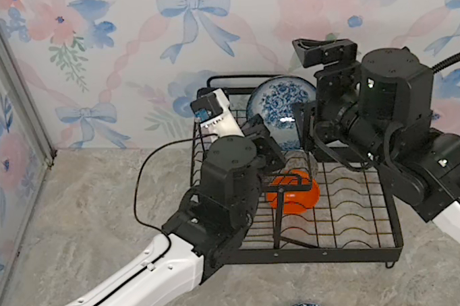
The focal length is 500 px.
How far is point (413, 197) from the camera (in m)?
0.499
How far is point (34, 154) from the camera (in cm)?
121.5
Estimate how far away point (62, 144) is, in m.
1.254
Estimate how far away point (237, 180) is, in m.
0.590
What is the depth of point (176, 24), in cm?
100.2
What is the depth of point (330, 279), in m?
1.009
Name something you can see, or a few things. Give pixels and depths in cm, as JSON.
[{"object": "orange plastic bowl", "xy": [295, 202], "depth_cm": 108.4}]
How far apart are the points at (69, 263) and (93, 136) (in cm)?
35.0
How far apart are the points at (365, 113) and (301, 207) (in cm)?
57.7
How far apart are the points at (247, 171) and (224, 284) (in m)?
0.466
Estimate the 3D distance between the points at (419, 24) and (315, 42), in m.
0.475
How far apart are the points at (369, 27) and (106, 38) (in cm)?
53.4
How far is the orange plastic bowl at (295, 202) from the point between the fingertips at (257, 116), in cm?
34.1
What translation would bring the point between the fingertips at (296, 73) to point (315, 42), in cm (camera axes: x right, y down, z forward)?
2.1, -2.4, -5.3
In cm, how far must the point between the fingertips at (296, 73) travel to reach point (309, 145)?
10.4
